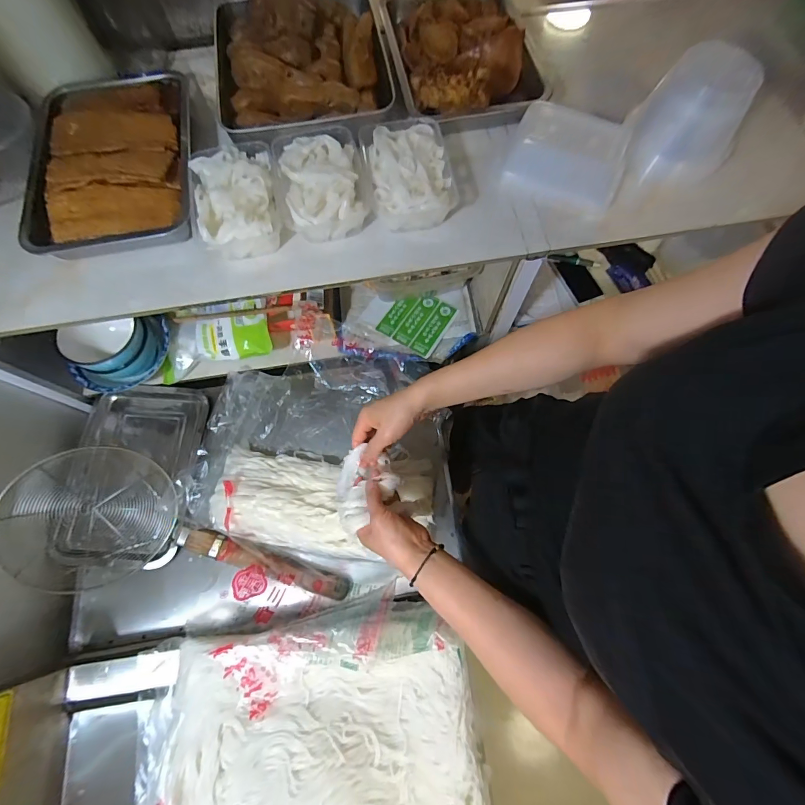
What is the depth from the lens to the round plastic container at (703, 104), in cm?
49.6
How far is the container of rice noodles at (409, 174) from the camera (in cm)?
52.3
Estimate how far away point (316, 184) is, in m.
0.49
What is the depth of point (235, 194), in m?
0.49
